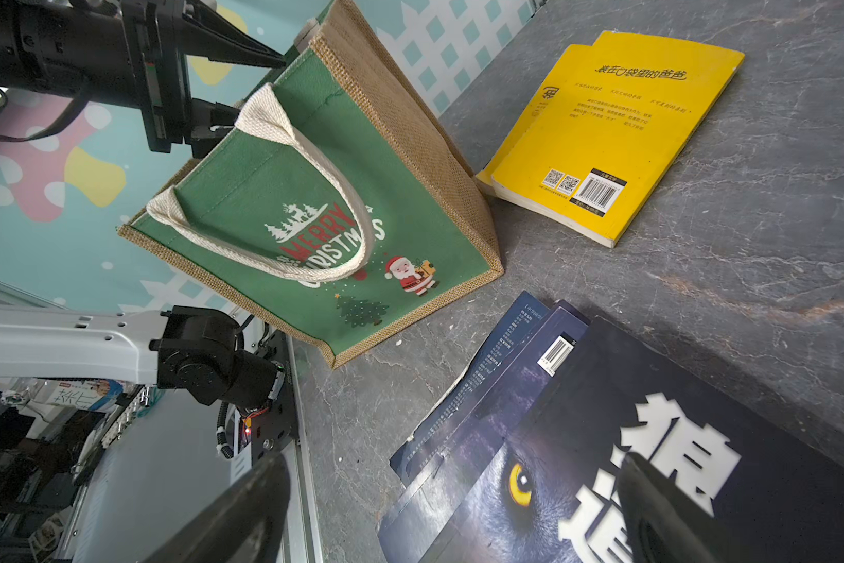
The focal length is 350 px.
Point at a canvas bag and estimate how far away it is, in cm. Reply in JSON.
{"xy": [235, 198], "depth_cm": 27.3}
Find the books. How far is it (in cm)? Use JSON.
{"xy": [798, 466], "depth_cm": 15.8}
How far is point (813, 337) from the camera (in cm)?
20.5
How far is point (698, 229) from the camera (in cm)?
27.4
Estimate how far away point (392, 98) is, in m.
0.299
